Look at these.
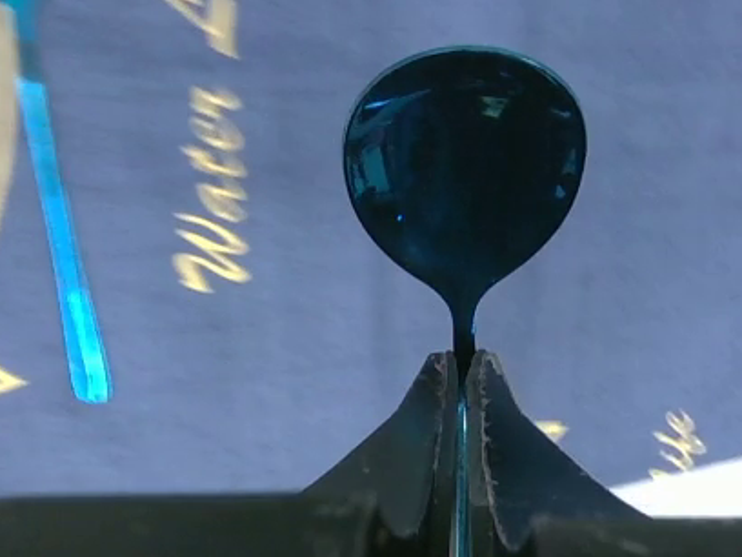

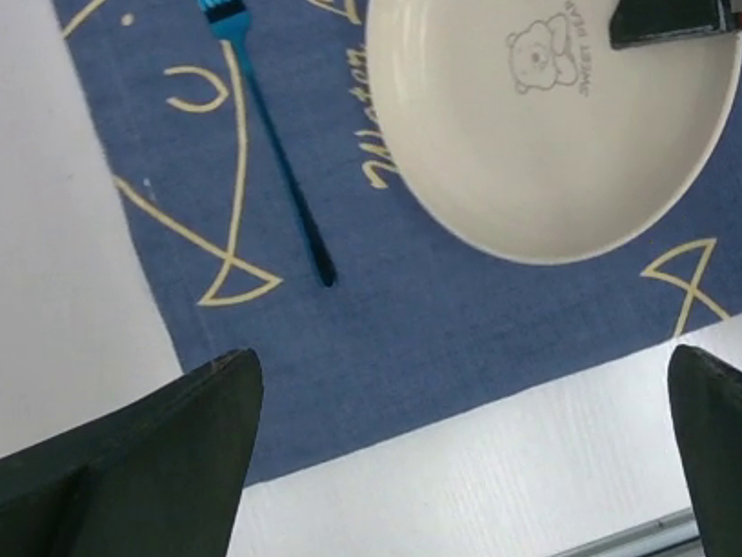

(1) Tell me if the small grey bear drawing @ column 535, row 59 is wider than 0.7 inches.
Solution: yep
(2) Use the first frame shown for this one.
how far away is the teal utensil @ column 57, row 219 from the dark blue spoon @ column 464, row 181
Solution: 8.5 inches or so.
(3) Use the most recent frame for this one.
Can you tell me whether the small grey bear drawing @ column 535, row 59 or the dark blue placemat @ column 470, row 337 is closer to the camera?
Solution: Pretty sure it's the small grey bear drawing.
